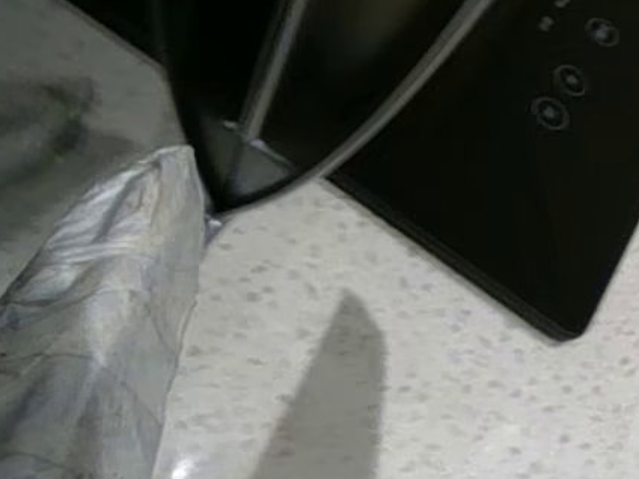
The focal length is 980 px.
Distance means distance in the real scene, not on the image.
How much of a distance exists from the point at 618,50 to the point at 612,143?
45 mm

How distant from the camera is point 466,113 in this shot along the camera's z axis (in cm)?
30.4

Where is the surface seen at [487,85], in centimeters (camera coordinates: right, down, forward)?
(5.5, -5.0, 31.3)

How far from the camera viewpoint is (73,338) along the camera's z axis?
0.09 meters

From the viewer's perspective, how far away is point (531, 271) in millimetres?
283

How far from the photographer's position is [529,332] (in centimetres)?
28.0

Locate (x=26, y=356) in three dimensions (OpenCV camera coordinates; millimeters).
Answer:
(-25, 10, 91)

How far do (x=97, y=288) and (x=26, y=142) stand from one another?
0.17m

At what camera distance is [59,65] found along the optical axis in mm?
274

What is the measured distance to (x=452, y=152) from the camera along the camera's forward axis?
0.30 meters

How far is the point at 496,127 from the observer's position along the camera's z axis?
12.05 inches

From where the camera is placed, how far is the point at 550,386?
10.78 inches

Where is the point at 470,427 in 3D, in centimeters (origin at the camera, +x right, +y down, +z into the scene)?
(4.1, 5.0, 26.1)

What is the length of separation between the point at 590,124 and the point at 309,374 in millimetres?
134

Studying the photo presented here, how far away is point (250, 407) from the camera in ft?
0.81

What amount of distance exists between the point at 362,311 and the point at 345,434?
3.5 cm
